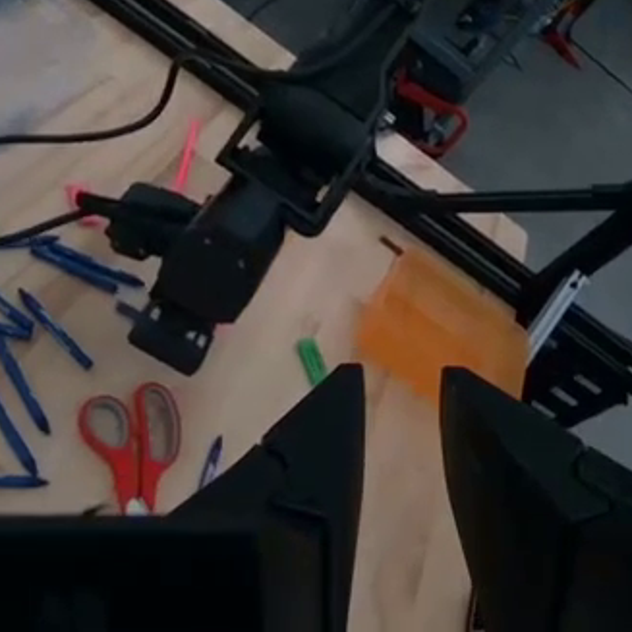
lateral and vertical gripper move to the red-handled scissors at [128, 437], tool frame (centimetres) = left by 18.8; down by 22.5
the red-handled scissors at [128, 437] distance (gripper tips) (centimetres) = 44.1
